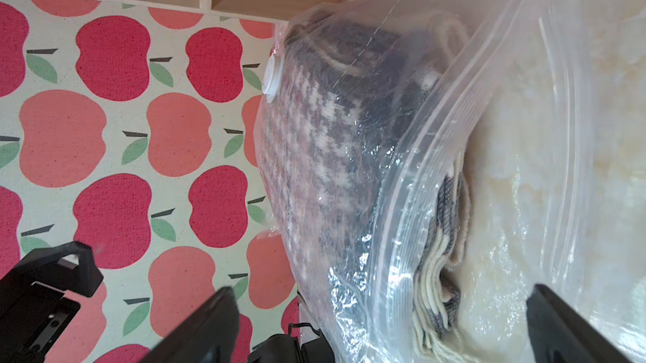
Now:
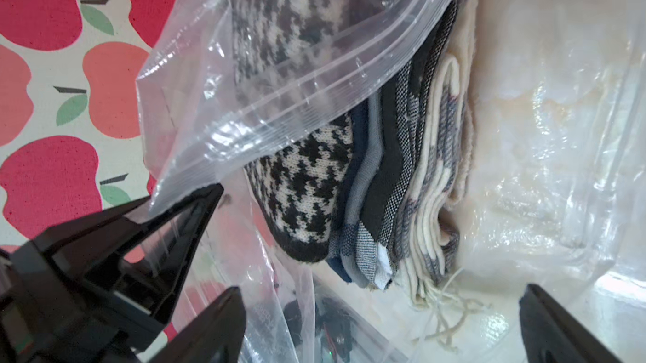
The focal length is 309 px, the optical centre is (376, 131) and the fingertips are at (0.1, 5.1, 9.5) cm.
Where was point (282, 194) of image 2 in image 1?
[308, 251]
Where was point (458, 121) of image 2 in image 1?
[454, 196]
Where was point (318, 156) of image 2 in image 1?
[338, 221]
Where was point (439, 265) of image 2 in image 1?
[442, 319]
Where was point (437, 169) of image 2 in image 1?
[436, 236]
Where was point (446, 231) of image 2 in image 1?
[448, 288]
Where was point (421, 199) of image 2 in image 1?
[423, 261]
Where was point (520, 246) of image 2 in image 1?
[508, 310]
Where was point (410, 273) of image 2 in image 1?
[416, 325]
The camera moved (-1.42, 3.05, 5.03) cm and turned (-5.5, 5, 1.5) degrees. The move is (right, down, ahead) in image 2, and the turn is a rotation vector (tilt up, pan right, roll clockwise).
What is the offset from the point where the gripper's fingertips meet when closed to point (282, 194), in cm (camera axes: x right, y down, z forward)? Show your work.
Match in image 1: (308, 251)
Lens distortion: small, but non-square pixels can throw off triangulation
Depth: about 23.1 cm
Right of the camera: about -7.1 cm
Down from the camera: about 4.4 cm
From the fingertips = (right, down, depth) - fingertips = (-7.1, 4.4, 23.1) - (0.1, 5.1, 9.5) = (-7.2, -0.7, 13.6) cm
Between the fingers? no
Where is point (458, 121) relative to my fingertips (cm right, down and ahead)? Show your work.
Match in image 1: (454, 196)
Lens distortion: small, but non-square pixels can throw off triangulation
Depth: about 21.7 cm
Right of the camera = (x - centre x) * depth / focal length = (458 - 376) * 21.7 / 309 = 5.8 cm
Down from the camera = (y - centre y) * depth / focal length = (121 - 131) * 21.7 / 309 = -0.7 cm
From the fingertips = (right, down, depth) - fingertips = (5.8, -0.7, 21.7) - (0.1, 5.1, 9.5) = (5.7, -5.8, 12.2) cm
Between the fingers? no
